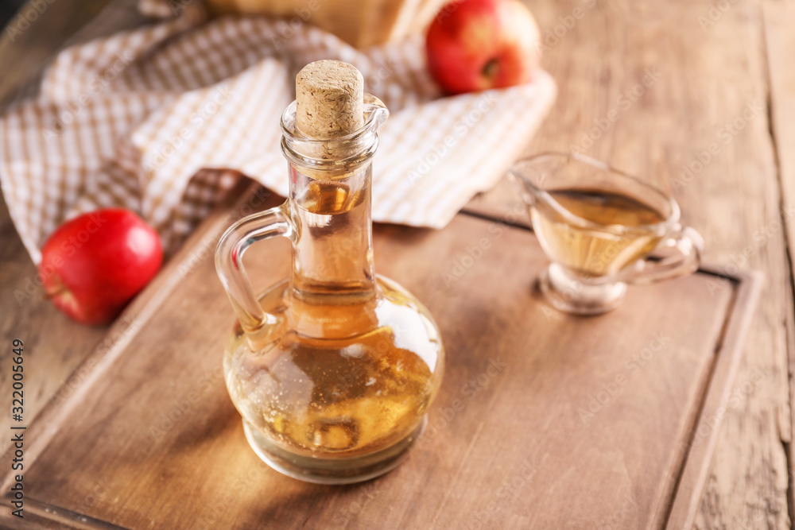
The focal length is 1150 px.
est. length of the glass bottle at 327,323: 15.9 centimeters
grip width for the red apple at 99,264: 6.6 centimeters
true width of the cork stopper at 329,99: 2.9 centimeters
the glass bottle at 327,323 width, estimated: 8.1 centimeters
